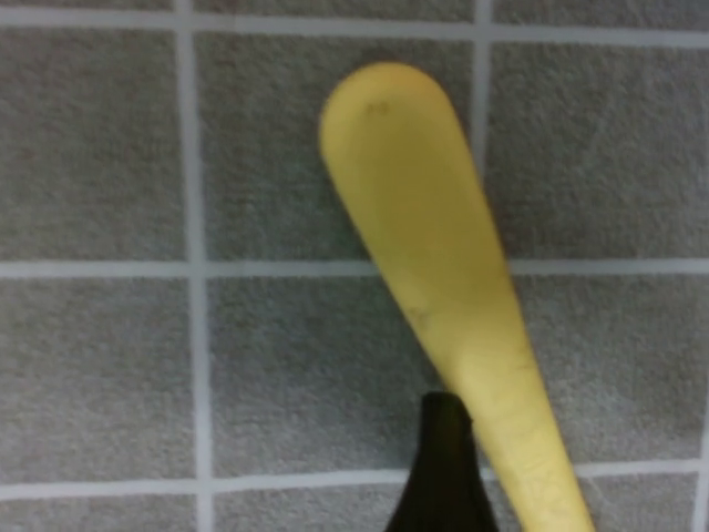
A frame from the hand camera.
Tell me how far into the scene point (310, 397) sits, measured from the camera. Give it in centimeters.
13.4 centimetres
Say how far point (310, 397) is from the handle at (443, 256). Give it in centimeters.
4.0 centimetres
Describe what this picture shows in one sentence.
A long yellow object with a rounded end lies on a grey surface with a grid of pale lines, with a dark gripper tip beside it.
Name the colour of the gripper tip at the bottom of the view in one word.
Black
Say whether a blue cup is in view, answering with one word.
No
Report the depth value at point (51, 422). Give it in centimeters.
12.9 centimetres
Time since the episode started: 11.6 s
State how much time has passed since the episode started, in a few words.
11.6 seconds
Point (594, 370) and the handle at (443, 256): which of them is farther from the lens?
point (594, 370)
